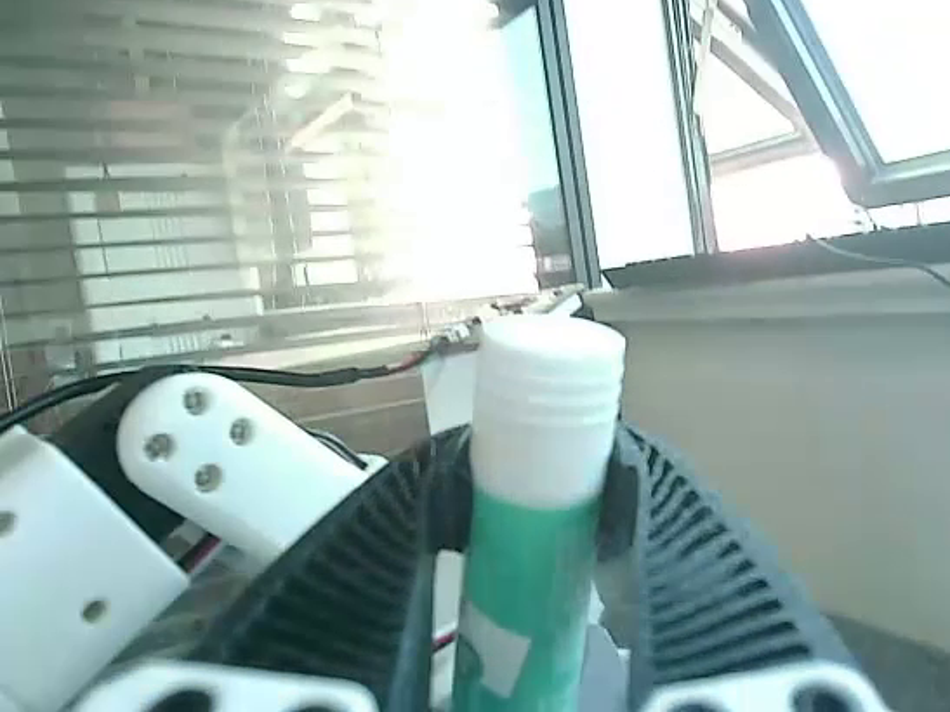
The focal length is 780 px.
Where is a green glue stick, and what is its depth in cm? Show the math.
Position in the image: (549, 369)
Edge pixels: (472, 511), (599, 520)
Apparent span = √((599 − 472)² + (520 − 511)²) = 127 px
Actual span ≈ 1.9 cm
Distance = focal length × actual span ÷ apparent span = 780 × 1.9 ÷ 127 = 11.7 cm
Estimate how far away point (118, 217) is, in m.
0.596
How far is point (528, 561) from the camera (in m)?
0.115
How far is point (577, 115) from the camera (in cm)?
71.8
